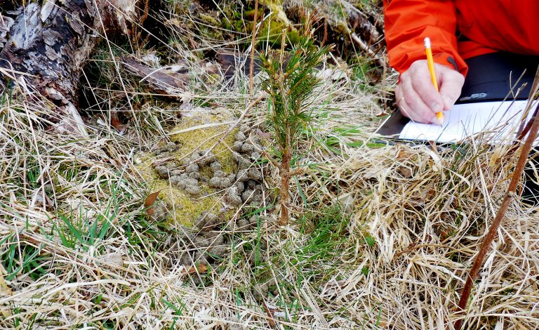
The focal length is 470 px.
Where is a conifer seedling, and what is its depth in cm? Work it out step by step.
Pixel: (291, 102)
Endpoints: (280, 224), (308, 17)
Size in pixels = sqrt((308 - 280)^2 + (224 - 17)^2) = 209 px
Physical size: about 24.6 cm
Depth = focal length * physical size / size in pixels = 470 * 24.6 / 209 = 55.3 cm
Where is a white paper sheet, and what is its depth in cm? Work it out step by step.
Pixel: (473, 123)
Endpoints: (400, 134), (532, 113)
Size in pixels = sqrt((532 - 400)^2 + (134 - 113)^2) = 134 px
Physical size: about 20.0 cm
Depth = focal length * physical size / size in pixels = 470 * 20.0 / 134 = 70.1 cm
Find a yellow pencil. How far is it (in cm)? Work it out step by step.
Pixel: (432, 74)
Endpoints: (427, 37), (441, 124)
Size in pixels = sqrt((441 - 427)^2 + (124 - 37)^2) = 88 px
Physical size: about 14.1 cm
Depth = focal length * physical size / size in pixels = 470 * 14.1 / 88 = 75.3 cm
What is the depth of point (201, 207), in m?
0.642
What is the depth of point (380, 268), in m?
0.610
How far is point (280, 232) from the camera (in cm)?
63.6
